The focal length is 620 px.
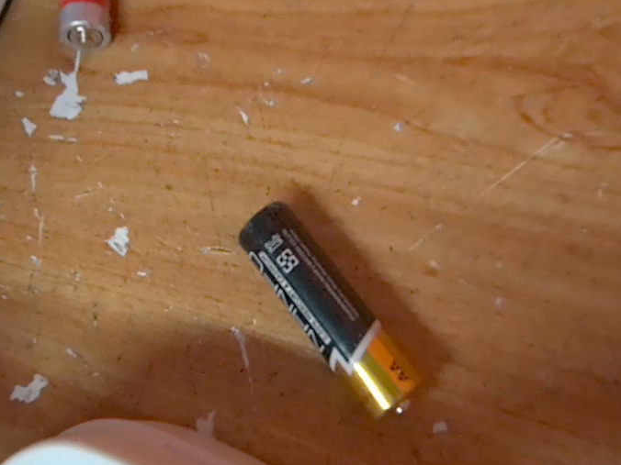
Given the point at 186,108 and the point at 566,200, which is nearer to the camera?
the point at 566,200

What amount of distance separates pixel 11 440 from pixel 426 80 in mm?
136

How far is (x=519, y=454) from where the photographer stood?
0.127m

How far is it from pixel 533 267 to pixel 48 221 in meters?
0.124

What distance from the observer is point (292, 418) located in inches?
5.49

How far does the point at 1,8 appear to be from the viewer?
7.13 inches

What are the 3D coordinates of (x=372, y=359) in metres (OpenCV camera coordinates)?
(0.012, 0.024, 0.125)

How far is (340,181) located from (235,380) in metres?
0.051

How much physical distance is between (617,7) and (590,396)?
0.252ft

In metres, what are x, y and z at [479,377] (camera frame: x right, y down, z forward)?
(0.035, 0.029, 0.132)

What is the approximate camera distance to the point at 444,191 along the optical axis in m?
0.142

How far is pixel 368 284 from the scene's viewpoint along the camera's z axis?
0.141m

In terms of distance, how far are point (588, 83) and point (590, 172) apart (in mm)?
18

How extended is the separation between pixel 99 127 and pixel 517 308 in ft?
0.377

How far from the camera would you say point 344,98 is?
0.499 feet

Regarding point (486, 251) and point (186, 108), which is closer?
point (486, 251)

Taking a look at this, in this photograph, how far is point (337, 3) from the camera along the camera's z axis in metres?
0.157

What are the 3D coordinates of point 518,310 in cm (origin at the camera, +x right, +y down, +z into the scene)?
(4.3, 1.5, 13.3)

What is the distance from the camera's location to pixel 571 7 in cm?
14.3

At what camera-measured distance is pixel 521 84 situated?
142 millimetres

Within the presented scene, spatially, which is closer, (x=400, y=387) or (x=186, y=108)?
(x=400, y=387)
